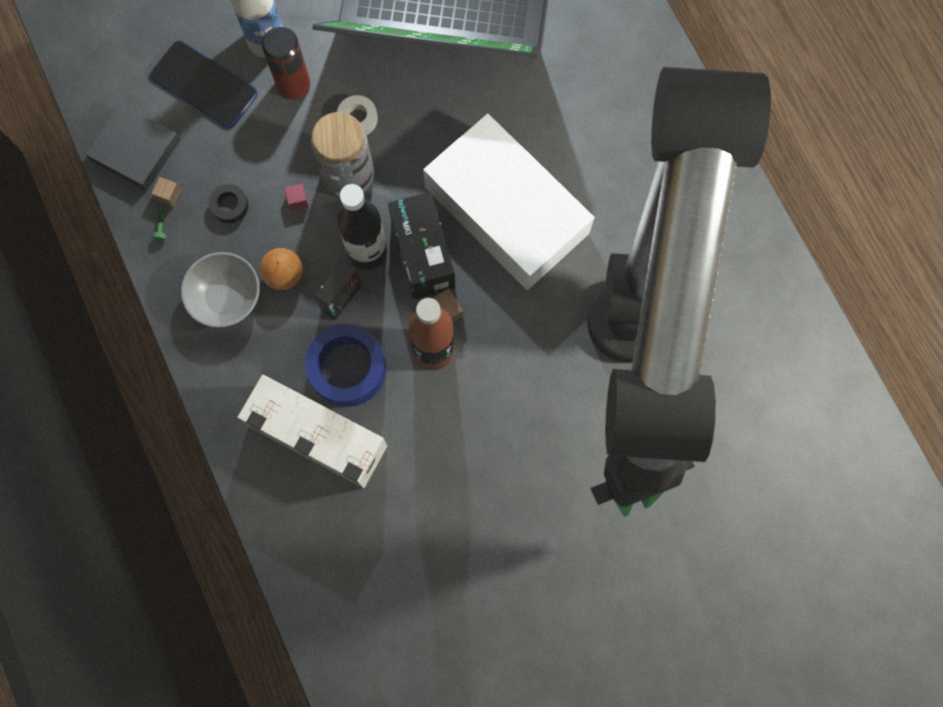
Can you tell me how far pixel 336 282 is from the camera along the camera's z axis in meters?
1.553

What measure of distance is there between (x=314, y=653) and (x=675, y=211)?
2.681 feet

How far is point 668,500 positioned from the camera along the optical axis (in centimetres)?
157.0

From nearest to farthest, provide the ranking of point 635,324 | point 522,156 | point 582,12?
point 635,324 < point 522,156 < point 582,12

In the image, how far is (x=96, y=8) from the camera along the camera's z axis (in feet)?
5.705

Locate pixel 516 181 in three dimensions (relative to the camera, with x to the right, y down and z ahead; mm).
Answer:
(66, -251, 1598)

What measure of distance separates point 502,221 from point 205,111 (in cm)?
50.1

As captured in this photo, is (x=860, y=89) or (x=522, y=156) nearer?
(x=522, y=156)

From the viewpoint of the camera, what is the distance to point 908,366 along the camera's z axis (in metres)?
2.242

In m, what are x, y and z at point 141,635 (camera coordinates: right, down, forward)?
(-0.489, 0.417, 1.626)

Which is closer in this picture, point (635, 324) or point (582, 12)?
point (635, 324)

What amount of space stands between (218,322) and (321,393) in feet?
0.641

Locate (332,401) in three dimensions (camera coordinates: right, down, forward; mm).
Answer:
(-199, 69, 1573)

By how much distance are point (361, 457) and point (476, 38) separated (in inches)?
27.13

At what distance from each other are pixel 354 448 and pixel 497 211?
15.66 inches

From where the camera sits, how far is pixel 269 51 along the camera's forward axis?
1.577 m

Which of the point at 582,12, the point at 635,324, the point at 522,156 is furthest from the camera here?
the point at 582,12

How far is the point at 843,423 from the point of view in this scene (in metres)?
1.595

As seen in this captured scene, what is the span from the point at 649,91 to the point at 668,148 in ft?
2.190

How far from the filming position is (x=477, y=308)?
1.632 metres

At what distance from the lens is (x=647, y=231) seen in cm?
128.0

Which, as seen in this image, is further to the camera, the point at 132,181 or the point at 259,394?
the point at 132,181

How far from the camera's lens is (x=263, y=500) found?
61.70 inches
